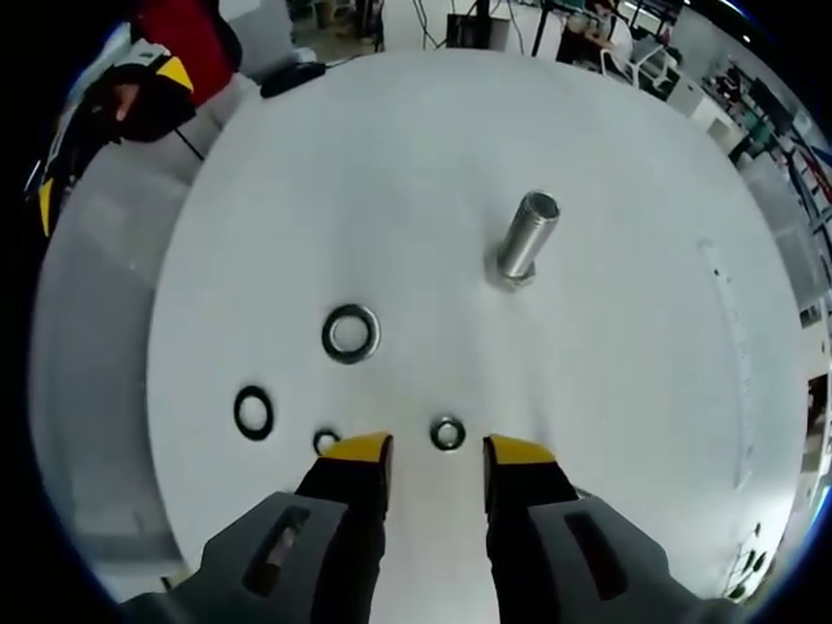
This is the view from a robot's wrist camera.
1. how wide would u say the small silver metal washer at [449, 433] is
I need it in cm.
2.0 centimeters
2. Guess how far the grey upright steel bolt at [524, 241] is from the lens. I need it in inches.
4.8 inches
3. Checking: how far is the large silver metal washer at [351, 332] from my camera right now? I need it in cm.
15.6 centimeters
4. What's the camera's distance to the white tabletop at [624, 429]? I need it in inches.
5.3 inches
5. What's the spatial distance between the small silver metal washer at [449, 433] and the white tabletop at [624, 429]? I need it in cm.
11.7 centimeters
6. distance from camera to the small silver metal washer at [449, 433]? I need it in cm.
13.9 centimeters
